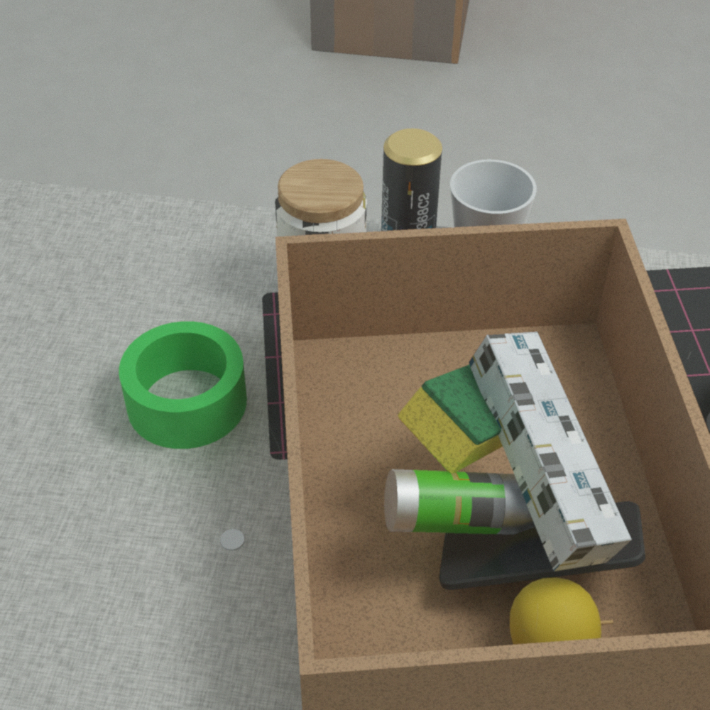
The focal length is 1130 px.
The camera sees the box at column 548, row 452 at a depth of 78.2 cm.
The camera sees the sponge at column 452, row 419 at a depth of 80.2 cm.
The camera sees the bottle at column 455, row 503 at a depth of 79.7 cm.
